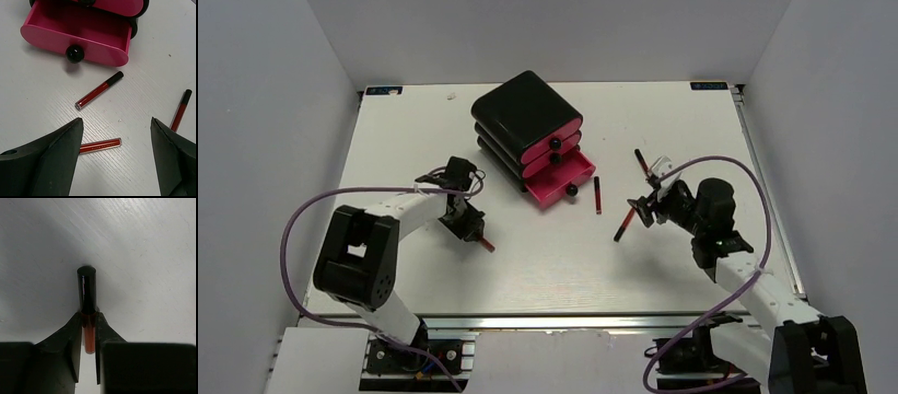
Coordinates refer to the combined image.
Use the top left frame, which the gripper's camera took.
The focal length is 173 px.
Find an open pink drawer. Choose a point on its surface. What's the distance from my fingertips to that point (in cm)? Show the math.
Where the fingertips would meet: pixel (116, 122), depth ≈ 14.9 cm
Open pink drawer: pixel (49, 41), depth ≈ 28.2 cm
Ahead = object depth - fingertip depth = 28.2 - 14.9 = 13.3 cm
Right of the fingertips ≈ -11.7 cm
Down from the fingertips ≈ -11.9 cm
Total distance = √(ahead² + right² + down²) = √(13.3² + (-11.7)² + (-11.9)²) = 21.3 cm
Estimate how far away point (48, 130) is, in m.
0.259
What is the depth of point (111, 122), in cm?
29.0
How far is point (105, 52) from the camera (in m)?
0.290
